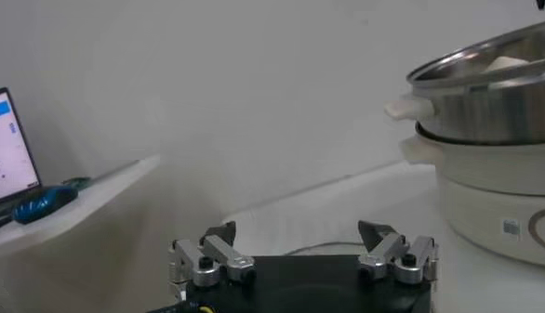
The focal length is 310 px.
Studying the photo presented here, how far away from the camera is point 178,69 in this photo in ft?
2.261

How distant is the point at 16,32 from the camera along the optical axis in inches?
27.63

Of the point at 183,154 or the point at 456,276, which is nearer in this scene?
the point at 456,276

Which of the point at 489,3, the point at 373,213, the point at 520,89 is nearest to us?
the point at 520,89

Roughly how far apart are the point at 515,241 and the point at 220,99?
1.908ft

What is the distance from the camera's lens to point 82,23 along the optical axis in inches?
26.84

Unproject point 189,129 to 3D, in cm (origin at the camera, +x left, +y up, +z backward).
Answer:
(19.6, 6.4, -72.6)

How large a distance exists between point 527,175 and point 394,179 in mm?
347

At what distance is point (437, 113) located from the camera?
0.337 metres

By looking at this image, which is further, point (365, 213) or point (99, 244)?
point (99, 244)

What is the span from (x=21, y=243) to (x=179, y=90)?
0.428 meters

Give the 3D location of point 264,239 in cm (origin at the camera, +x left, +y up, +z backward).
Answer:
(1.5, -15.9, -58.8)

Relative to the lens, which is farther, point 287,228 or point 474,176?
point 287,228

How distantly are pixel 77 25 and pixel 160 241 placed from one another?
549 millimetres

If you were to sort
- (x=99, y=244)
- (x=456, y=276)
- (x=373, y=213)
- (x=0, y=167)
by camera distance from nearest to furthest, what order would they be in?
(x=456, y=276), (x=373, y=213), (x=0, y=167), (x=99, y=244)

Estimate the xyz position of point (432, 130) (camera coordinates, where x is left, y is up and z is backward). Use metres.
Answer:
(-0.196, 0.032, -0.368)

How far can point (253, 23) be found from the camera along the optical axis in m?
0.647

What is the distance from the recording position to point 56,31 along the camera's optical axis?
69.2 cm

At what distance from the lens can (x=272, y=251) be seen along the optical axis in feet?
1.761

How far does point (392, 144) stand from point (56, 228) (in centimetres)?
63.7

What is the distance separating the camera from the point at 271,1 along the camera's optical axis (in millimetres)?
632

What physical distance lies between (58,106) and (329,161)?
0.663 metres

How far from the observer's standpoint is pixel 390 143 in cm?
69.3
